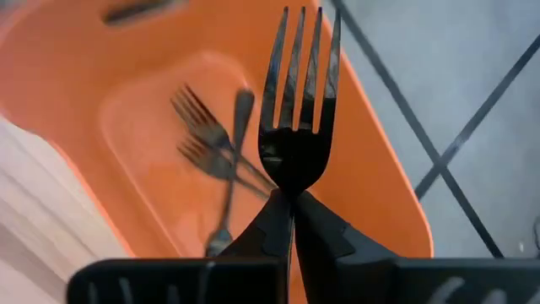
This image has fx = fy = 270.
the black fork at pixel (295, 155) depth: 9.6 centimeters
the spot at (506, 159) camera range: 185.0 centimeters
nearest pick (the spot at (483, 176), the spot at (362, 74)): the spot at (362, 74)
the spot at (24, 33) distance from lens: 13.2 centimeters
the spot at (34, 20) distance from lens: 13.2 centimeters
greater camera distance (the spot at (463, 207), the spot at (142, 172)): the spot at (463, 207)
